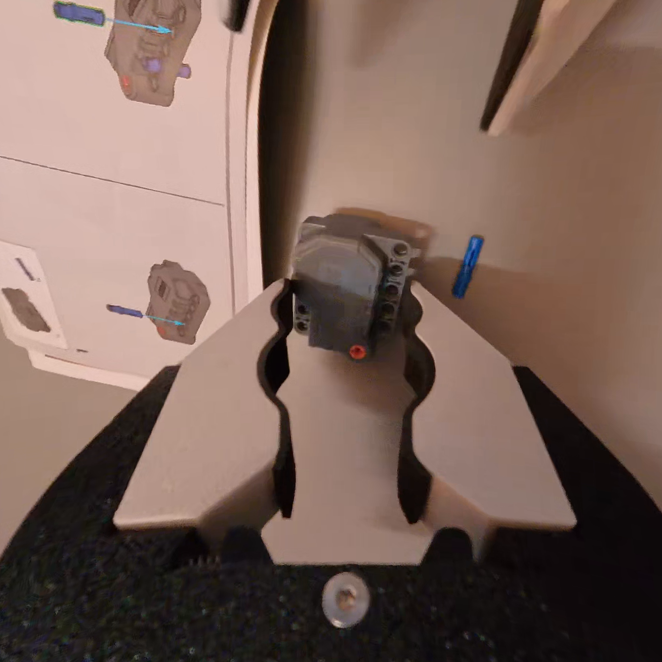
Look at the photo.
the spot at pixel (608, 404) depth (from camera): 16.2 centimetres
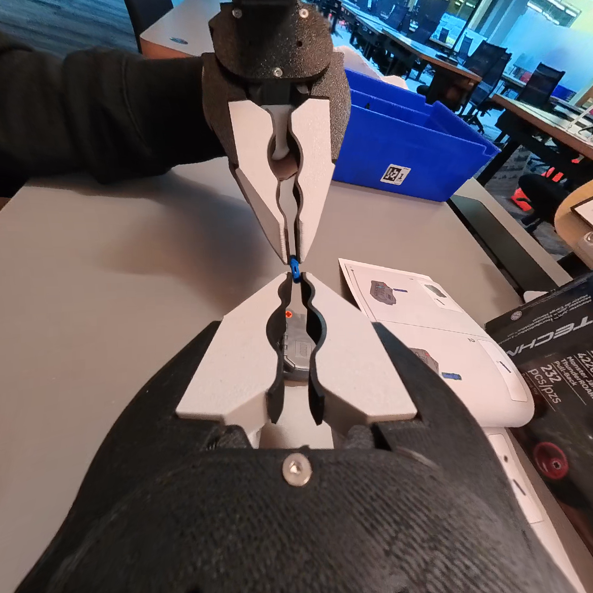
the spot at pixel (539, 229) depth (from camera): 252.8 centimetres
